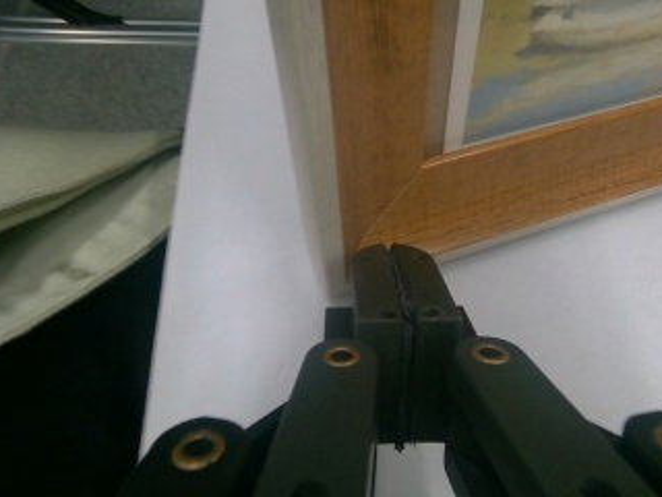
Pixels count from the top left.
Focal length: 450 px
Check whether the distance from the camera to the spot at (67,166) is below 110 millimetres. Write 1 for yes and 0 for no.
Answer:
0
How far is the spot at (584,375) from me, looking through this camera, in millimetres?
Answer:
approximately 104 millimetres
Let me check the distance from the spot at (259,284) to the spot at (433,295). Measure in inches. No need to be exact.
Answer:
approximately 2 inches
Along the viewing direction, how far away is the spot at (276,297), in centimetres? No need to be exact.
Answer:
approximately 11 centimetres
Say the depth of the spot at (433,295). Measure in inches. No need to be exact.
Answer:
approximately 3 inches
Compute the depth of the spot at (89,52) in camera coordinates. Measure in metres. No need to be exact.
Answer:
approximately 1.21 metres
